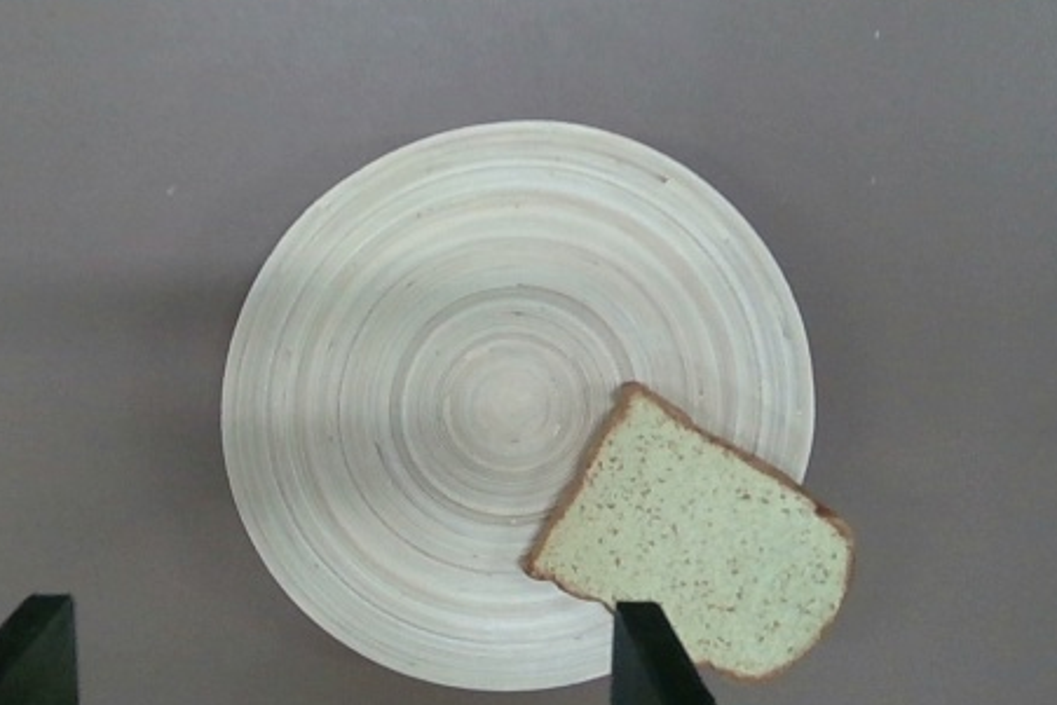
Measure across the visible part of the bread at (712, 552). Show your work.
Physical size ~ 13.9 cm
Edges: (580, 477), (831, 619)
Apparent size = sqrt((831 - 580)**2 + (619 - 477)**2) = 288 px
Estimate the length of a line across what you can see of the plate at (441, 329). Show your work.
Physical size ~ 30.0 cm
Edges: (295, 602), (710, 188)
Apparent size = sqrt((710 - 295)**2 + (602 - 188)**2) = 586 px
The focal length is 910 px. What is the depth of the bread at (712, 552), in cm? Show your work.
Depth = focal length * physical size / apparent size = 910 * 13.9 / 288 = 43.9 cm
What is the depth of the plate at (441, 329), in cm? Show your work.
Depth = focal length * physical size / apparent size = 910 * 30.0 / 586 = 46.6 cm
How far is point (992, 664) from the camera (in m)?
0.528
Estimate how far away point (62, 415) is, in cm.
48.6
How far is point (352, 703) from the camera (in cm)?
52.4
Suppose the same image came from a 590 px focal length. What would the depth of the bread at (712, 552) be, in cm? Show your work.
Depth = focal length * physical size / apparent size = 590 * 13.9 / 288 = 28.5 cm
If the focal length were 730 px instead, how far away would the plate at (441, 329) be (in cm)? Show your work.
Depth = focal length * physical size / apparent size = 730 * 30.0 / 586 = 37.4 cm
